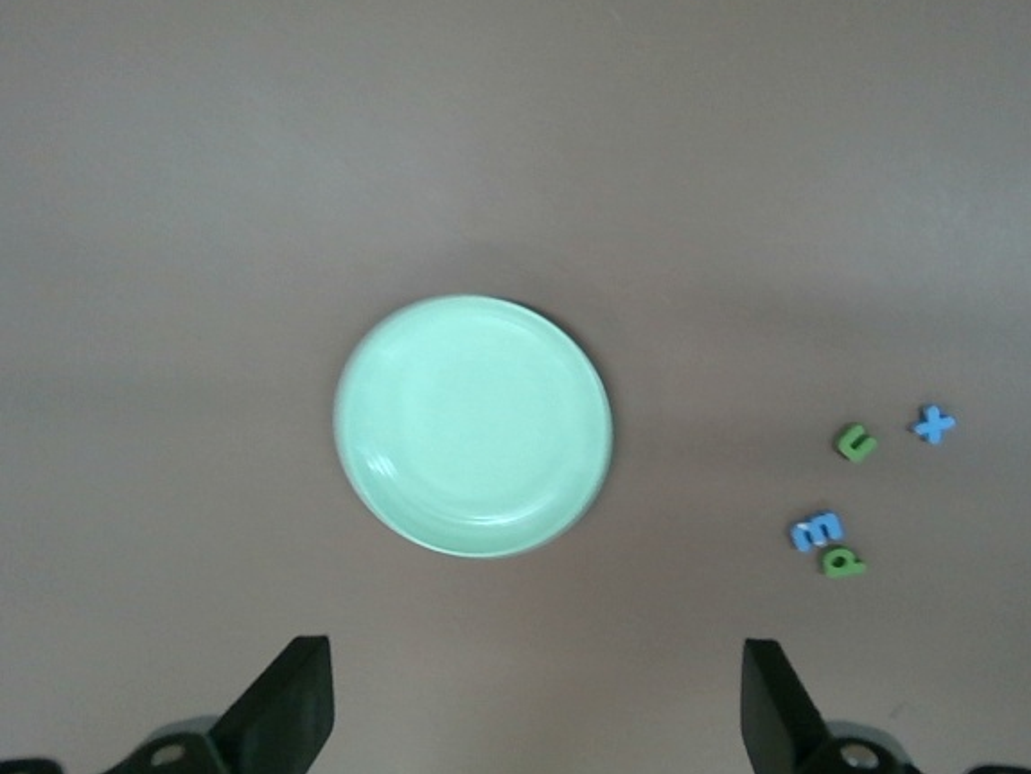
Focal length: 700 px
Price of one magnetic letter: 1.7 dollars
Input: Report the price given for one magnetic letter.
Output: The price given for one magnetic letter is 1.7 dollars.
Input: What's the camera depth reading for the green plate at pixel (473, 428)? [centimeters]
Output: 53.5 centimetres
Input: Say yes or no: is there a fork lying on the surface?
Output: No, there's no fork.
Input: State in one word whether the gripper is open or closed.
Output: Open
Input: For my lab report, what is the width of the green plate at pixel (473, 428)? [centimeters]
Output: 20.4 centimetres
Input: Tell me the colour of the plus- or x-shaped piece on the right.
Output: The plus- or x-shaped piece is blue.
